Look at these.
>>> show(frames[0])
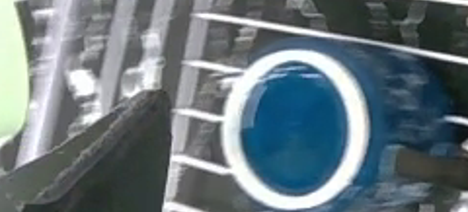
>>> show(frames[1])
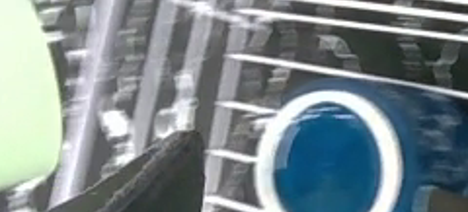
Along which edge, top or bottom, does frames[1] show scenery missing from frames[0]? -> Top.
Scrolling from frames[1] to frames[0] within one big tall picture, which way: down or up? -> Down.
